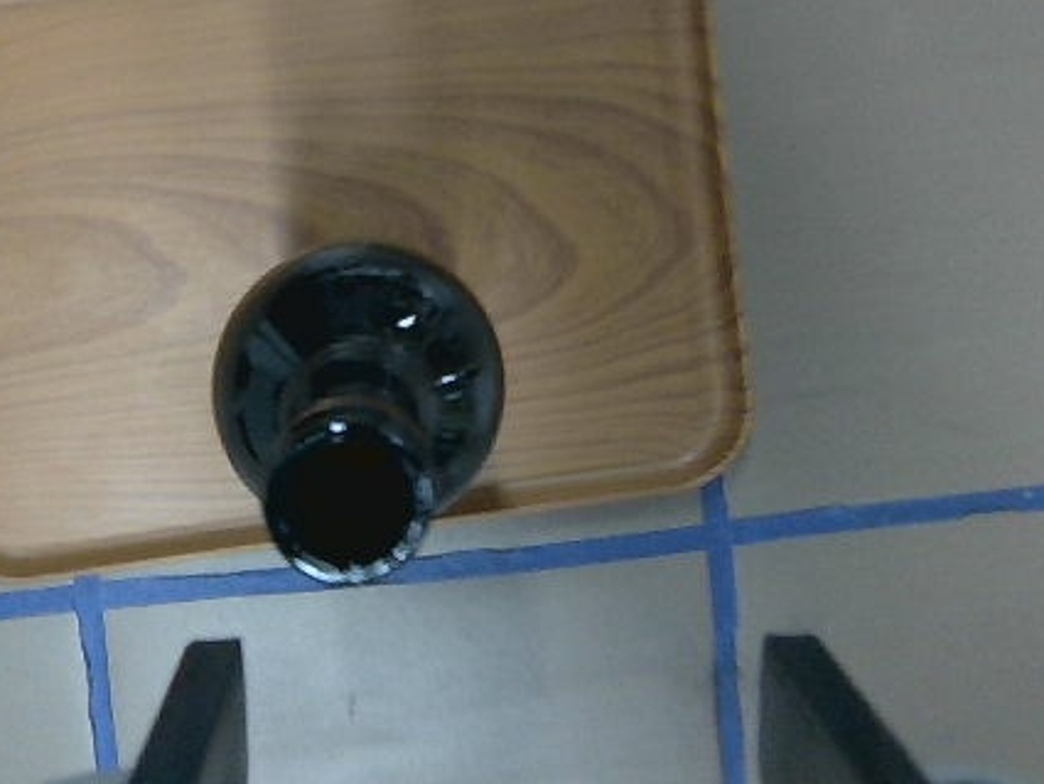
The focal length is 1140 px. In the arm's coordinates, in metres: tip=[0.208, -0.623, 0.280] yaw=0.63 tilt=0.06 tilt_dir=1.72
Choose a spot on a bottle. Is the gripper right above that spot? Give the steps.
Bottle: pixel (335, 443)
Going straight down, the gripper lands at: (444, 469)
Offset right in the picture ≈ -0.025 m
Offset up in the picture ≈ 0.022 m
Picture right, in the arm's axes = (cos(yaw), sin(yaw)) = (cos(0.63), sin(0.63)) = (0.808, 0.589)
Picture up, in the arm's axes = (-sin(yaw), cos(yaw)) = (-0.589, 0.808)
Move = offset right * picture right + offset up * picture up = -0.025 * (0.808, 0.589) + 0.022 * (-0.589, 0.808) = (-0.033, 0.003) m
Target = tip + move = (0.208, -0.623) + (-0.033, 0.003) = (0.175, -0.620) m
Length of the move = sqrt((-0.033)^2 + 0.003^2) = 0.033 m
Lined up (within 0.02 m)? 0.033 >= 0.02, so no
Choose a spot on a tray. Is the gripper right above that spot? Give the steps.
Tray: pixel (477, 89)
Going straight down, the gripper lands at: (444, 469)
Offset right in the picture ≈ 0.021 m
Offset up in the picture ≈ 0.112 m
Picture right, in the arm's axes = (cos(yaw), sin(yaw)) = (cos(0.63), sin(0.63)) = (0.808, 0.589)
Picture up, in the arm's axes = (-sin(yaw), cos(yaw)) = (-0.589, 0.808)
Move = offset right * picture right + offset up * picture up = 0.021 * (0.808, 0.589) + 0.112 * (-0.589, 0.808) = (-0.049, 0.103) m
Target = tip + move = (0.208, -0.623) + (-0.049, 0.103) = (0.159, -0.520) m
Length of the move = sqrt((-0.049)^2 + 0.103^2) = 0.114 m
Lined up (within 0.02 m)? 0.114 >= 0.02, so no
